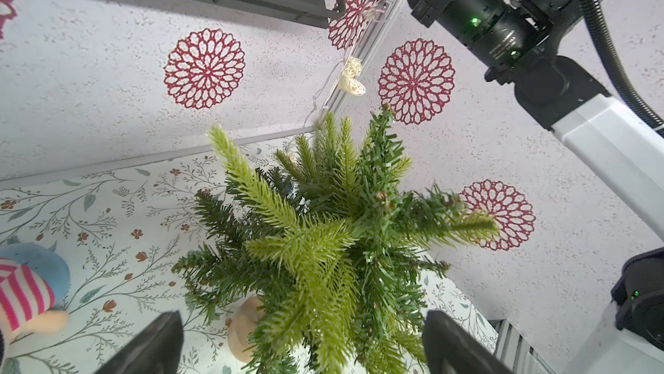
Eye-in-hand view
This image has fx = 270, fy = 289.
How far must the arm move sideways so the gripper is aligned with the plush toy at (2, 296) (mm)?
321 mm to the left
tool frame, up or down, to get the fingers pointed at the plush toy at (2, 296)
down
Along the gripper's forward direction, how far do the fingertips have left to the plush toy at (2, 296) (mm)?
132 mm
